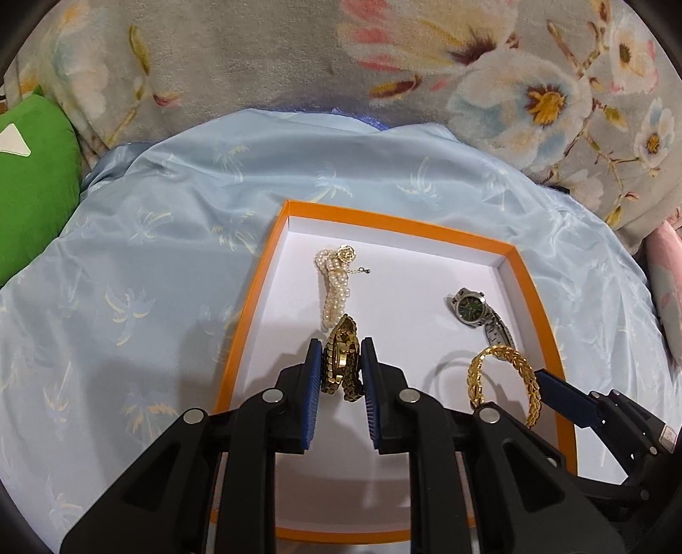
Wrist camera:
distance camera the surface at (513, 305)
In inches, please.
Approx. 7.4 in

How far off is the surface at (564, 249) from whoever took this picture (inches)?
Approx. 9.3 in

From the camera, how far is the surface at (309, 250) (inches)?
Approx. 7.9 in

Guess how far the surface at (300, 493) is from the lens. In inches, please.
Approx. 3.9 in

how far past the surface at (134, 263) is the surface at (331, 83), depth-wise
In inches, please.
Approx. 2.5 in

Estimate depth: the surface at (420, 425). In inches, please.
Approx. 2.5 in

